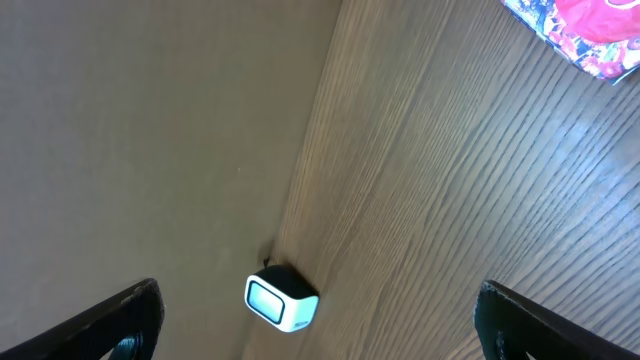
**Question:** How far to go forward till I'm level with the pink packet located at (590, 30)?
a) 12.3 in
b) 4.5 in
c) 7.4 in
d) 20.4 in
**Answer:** c

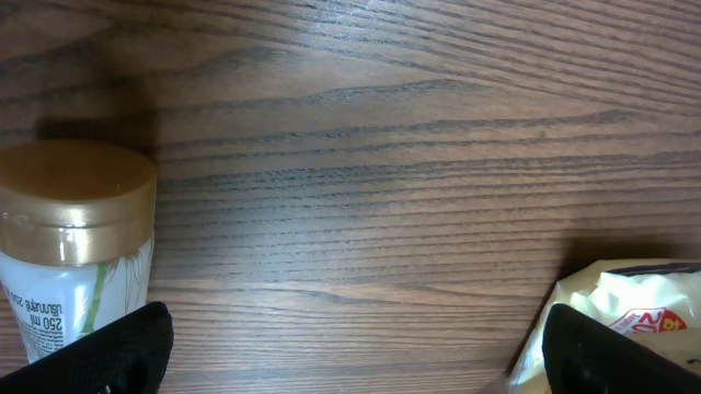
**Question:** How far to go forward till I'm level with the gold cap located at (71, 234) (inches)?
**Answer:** 0.9 in

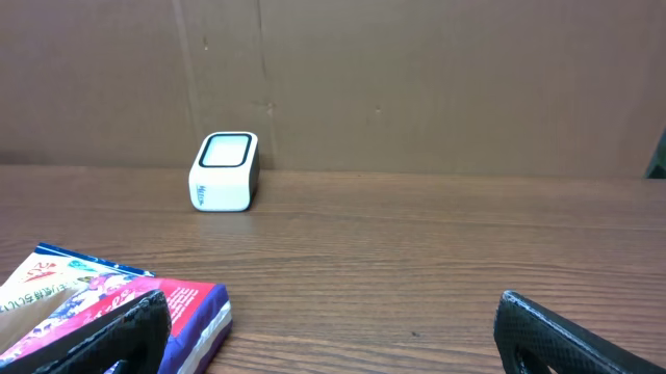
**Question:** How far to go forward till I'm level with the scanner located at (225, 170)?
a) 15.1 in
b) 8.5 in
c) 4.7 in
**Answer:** a

